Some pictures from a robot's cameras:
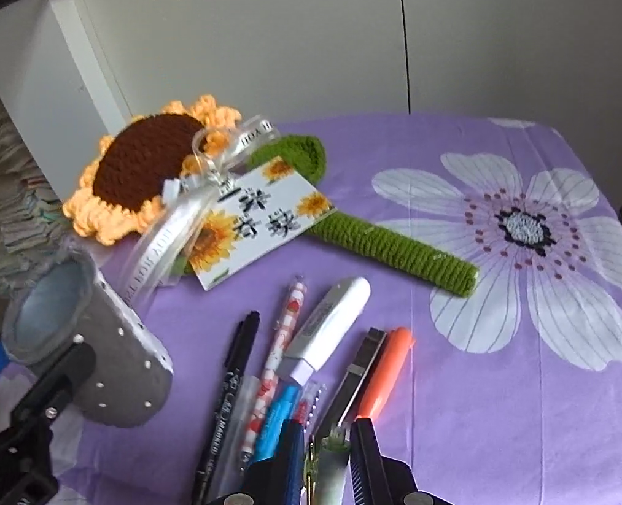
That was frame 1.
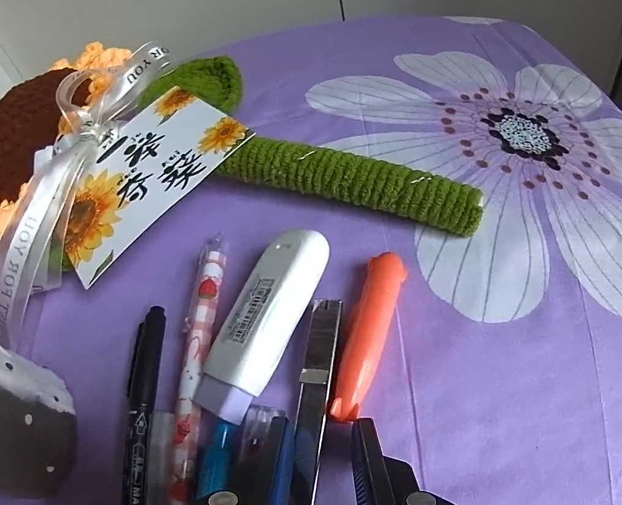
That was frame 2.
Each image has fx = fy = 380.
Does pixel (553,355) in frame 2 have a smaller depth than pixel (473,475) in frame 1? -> Yes
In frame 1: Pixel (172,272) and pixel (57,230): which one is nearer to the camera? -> Pixel (172,272)
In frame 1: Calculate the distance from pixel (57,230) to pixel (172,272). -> 93.9cm
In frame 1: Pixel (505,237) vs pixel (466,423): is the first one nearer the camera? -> No
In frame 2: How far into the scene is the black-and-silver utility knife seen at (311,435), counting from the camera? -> 11.5cm
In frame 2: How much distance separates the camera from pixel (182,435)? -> 12.1cm
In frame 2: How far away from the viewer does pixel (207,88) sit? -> 24.7cm
